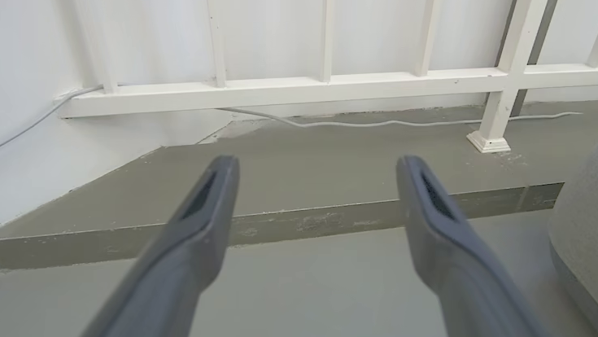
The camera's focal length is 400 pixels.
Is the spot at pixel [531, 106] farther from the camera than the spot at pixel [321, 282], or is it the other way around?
spot at pixel [531, 106]

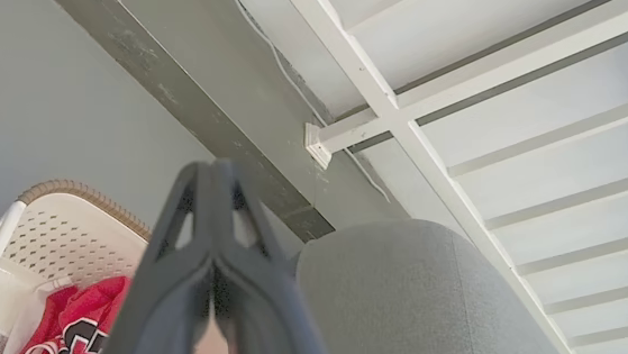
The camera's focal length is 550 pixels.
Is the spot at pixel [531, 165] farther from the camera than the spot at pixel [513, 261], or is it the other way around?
spot at pixel [513, 261]

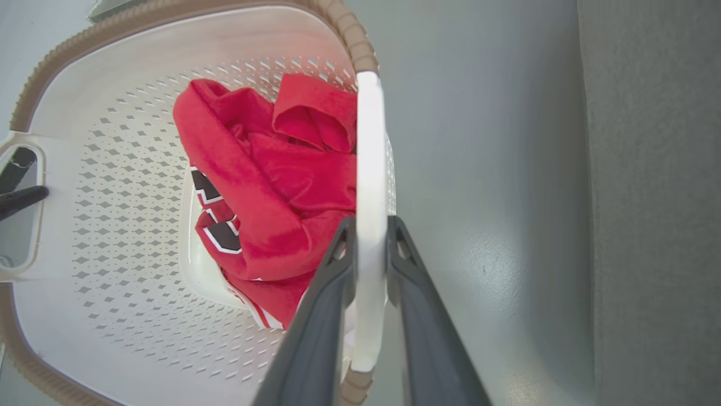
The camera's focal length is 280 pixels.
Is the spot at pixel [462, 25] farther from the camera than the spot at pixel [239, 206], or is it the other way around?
spot at pixel [462, 25]

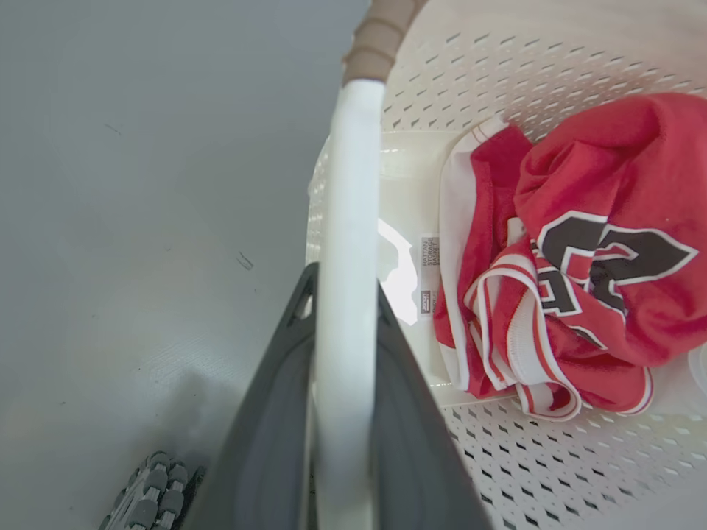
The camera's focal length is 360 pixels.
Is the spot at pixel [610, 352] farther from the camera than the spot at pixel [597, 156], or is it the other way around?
spot at pixel [610, 352]

